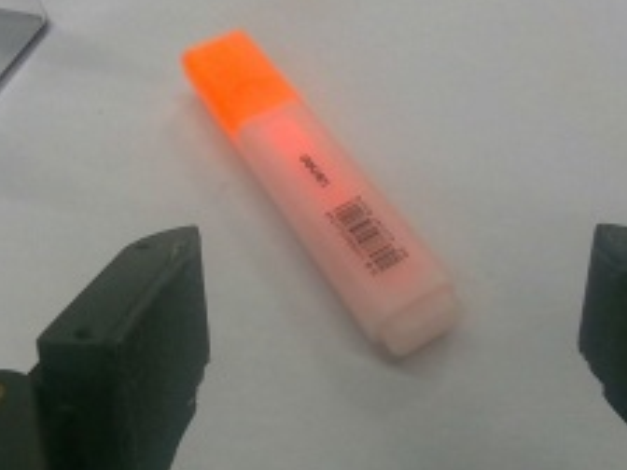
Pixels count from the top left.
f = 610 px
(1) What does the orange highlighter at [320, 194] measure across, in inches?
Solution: 1.0
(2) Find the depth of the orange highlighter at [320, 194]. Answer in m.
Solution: 0.160
